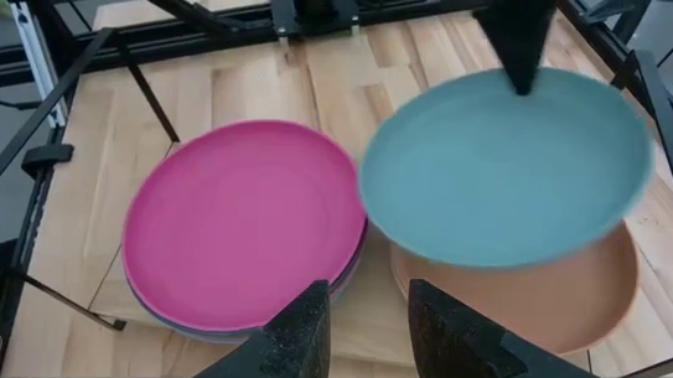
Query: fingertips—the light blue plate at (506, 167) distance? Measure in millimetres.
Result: ~206 mm
